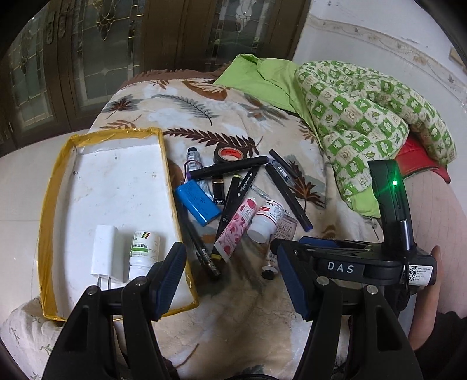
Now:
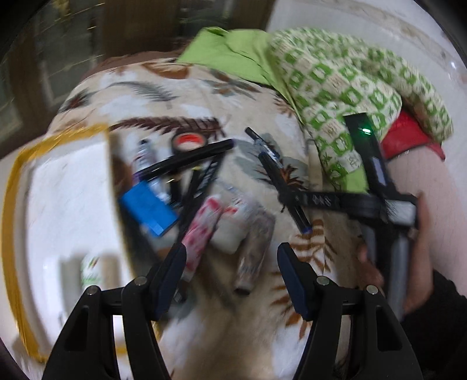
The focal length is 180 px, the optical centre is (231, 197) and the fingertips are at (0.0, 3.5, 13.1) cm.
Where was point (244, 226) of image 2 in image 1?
[273, 224]
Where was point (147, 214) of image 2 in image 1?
[195, 206]
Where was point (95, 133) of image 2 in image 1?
[150, 135]
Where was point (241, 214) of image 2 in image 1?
[271, 213]
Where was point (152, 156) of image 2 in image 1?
[199, 161]
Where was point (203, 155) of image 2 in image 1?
[243, 166]
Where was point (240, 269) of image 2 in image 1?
[267, 257]
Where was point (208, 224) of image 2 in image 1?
[245, 218]
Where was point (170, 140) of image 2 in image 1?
[214, 151]
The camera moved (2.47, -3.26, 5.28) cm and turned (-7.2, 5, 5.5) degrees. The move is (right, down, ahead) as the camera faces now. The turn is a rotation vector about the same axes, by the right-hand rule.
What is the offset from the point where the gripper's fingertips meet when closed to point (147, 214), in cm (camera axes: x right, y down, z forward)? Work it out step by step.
Match in image 1: (195, 206)
Lens distortion: too large to triangulate
Depth by eye ≈ 18.5 cm
Right of the camera ≈ -9.4 cm
Down from the camera ≈ 1.9 cm
Offset = (right, down, depth) − fingertips = (-9.4, 1.9, 18.5) − (0.0, 3.5, 13.1) = (-9.4, -1.6, 5.4) cm
Between the fingers? no
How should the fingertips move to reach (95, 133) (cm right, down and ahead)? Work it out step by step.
Match in image 1: (150, 135)
Lens distortion: too large to triangulate
Depth by eye ≈ 20.9 cm
Right of the camera ≈ -21.3 cm
Down from the camera ≈ -10.0 cm
Offset = (right, down, depth) − fingertips = (-21.3, -10.0, 20.9) − (0.0, 3.5, 13.1) = (-21.3, -13.5, 7.8) cm
Between the fingers? no
